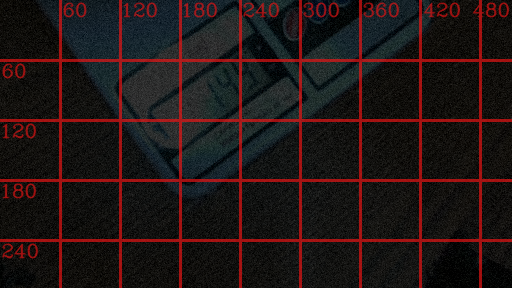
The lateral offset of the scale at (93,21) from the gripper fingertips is 6 centimetres left.
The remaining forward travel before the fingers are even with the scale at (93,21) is 13 centimetres.
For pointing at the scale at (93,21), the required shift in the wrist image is up.
